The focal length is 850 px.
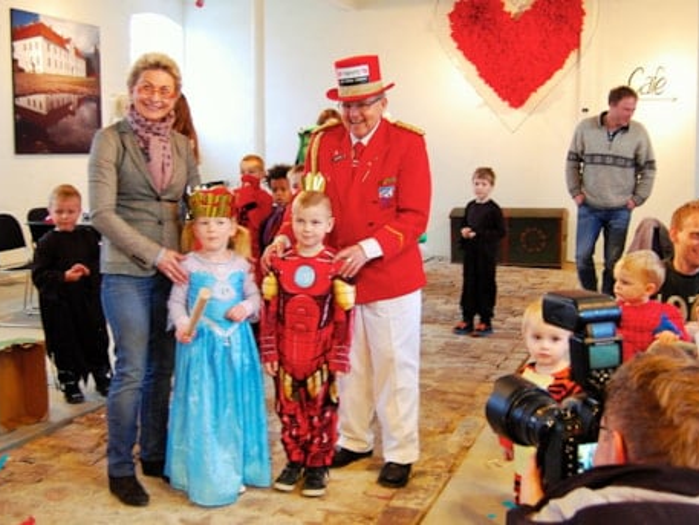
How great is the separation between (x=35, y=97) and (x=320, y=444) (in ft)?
24.6

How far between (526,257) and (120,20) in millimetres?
5896

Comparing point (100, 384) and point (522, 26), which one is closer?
point (100, 384)

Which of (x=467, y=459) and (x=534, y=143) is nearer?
(x=467, y=459)

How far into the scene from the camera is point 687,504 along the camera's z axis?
3.72ft

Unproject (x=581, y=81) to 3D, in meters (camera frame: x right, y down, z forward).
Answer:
(2.92, -2.27, 10.68)

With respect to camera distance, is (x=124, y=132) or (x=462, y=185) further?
(x=462, y=185)

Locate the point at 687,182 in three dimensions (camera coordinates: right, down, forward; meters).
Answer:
(4.16, -0.98, 10.46)

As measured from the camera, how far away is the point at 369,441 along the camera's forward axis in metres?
3.63

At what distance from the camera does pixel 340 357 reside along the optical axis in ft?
10.5

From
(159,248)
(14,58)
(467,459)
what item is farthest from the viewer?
(14,58)

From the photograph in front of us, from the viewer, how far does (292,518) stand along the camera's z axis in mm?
3074

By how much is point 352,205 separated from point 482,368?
93.8 inches

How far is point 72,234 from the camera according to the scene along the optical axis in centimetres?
472

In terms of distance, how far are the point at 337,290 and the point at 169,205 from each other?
0.72m

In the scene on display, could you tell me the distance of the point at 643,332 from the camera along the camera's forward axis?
3062 mm

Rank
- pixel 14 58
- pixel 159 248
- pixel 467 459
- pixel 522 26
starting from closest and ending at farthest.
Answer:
1. pixel 159 248
2. pixel 467 459
3. pixel 14 58
4. pixel 522 26

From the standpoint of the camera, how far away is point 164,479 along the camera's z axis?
3423mm

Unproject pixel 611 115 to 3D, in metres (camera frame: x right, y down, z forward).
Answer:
(1.88, -1.06, 6.11)

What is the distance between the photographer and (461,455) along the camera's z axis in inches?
147

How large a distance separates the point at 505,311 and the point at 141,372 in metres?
4.72

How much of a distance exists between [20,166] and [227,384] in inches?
281

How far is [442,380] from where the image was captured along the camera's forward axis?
505 cm
